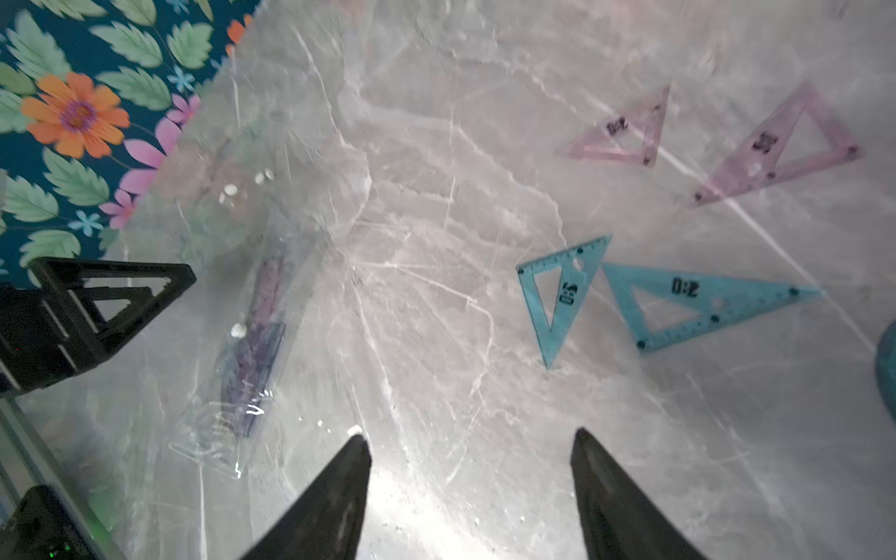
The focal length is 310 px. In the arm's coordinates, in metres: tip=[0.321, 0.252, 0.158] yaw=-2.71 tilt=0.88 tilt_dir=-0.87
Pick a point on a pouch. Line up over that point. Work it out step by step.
Pouch: pixel (252, 349)
Spot straight below the gripper: (524, 425)
Offset right in the picture ≈ -0.269 m
Offset up in the picture ≈ 0.058 m
Picture right, in the arm's axes = (cos(yaw), sin(yaw)) = (cos(-2.71), sin(-2.71)) = (-0.908, -0.418)
Picture up, in the arm's axes = (-sin(yaw), cos(yaw)) = (0.418, -0.908)
Move = offset right × picture right + offset up × picture up = -0.269 × (-0.908, -0.418) + 0.058 × (0.418, -0.908) = (0.268, 0.060) m
New position = tip + move = (0.321, 0.252) + (0.268, 0.060) = (0.589, 0.312) m
Length of the move = √(0.268² + 0.060²) = 0.275 m
Lined up before the move (within 0.02 m)? 0.275 ≥ 0.02, so no
